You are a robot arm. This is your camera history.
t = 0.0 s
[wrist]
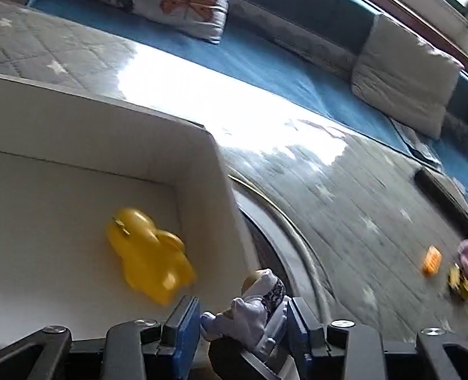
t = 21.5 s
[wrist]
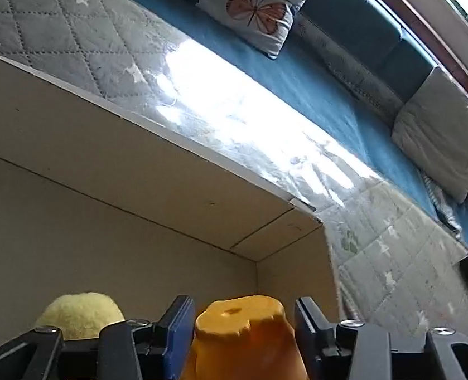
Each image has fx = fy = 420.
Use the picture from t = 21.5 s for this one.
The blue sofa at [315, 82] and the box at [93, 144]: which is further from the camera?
The blue sofa
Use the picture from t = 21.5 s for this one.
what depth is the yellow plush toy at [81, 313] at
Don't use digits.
One hundred fifty-eight millimetres
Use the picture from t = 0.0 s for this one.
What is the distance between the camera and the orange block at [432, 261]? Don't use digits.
Four hundred ninety-two millimetres
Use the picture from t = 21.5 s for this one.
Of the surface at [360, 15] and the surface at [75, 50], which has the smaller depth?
The surface at [75, 50]
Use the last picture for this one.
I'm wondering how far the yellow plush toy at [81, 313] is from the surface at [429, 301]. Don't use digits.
Four hundred forty-eight millimetres
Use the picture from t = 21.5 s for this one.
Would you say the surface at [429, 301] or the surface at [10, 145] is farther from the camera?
The surface at [429, 301]
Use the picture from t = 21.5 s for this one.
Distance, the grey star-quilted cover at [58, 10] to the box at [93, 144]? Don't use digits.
Two hundred three millimetres
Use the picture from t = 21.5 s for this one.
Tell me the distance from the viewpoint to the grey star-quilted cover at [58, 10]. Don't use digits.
Three hundred thirty-two millimetres
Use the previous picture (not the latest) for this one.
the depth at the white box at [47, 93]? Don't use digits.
Two hundred sixty-seven millimetres
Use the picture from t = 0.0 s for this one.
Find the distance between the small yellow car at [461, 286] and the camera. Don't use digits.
Four hundred seventy-nine millimetres
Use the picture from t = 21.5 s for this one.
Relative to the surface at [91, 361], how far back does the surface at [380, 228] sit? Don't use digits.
Three hundred ninety-six millimetres
